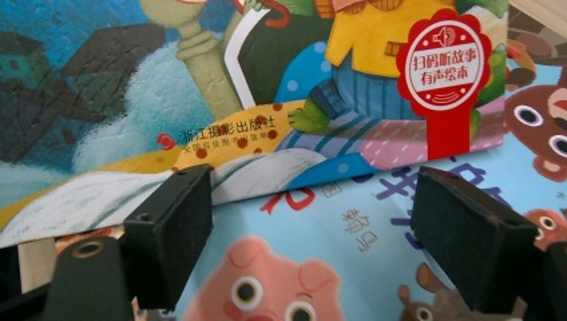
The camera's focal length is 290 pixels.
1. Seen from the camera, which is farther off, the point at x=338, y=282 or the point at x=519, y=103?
The point at x=519, y=103
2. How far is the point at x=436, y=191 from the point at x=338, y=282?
Roughly 42 mm
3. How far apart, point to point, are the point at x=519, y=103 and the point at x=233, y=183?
Roughly 134 mm
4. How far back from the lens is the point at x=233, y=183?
Roughly 106 mm
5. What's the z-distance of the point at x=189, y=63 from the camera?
Roughly 97 mm
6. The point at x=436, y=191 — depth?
Roughly 78 mm
